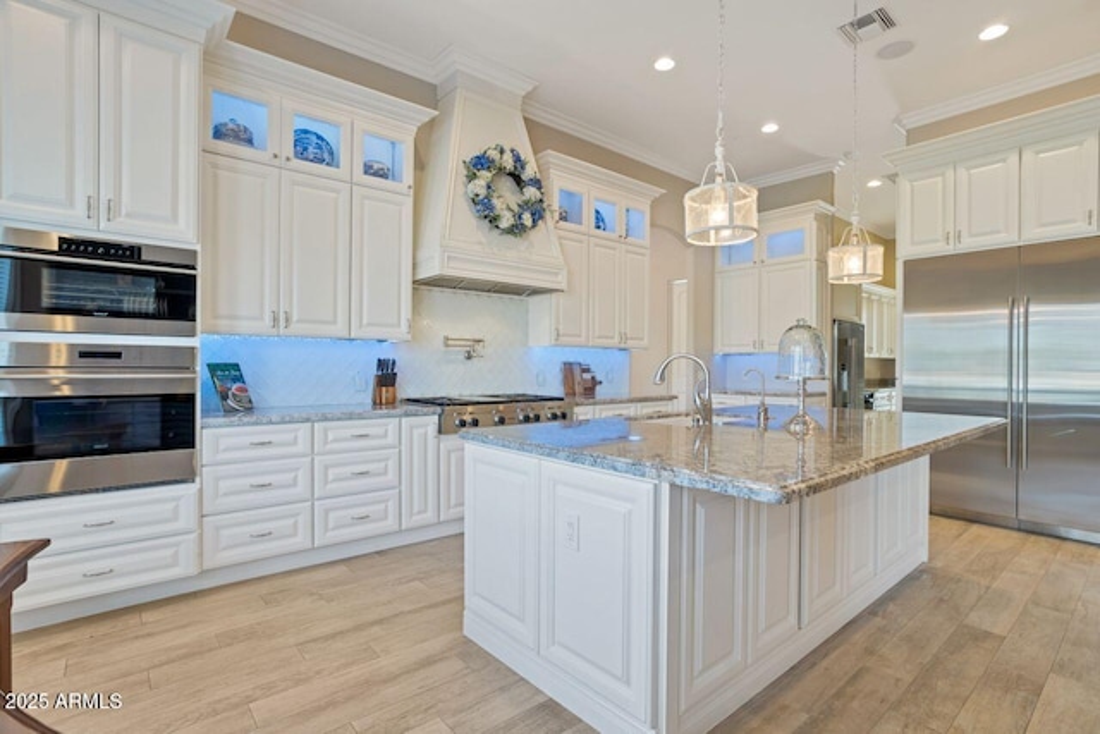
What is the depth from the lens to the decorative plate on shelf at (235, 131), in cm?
312.3
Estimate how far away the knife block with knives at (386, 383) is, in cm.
382.2
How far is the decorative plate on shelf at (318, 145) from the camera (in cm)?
341.0
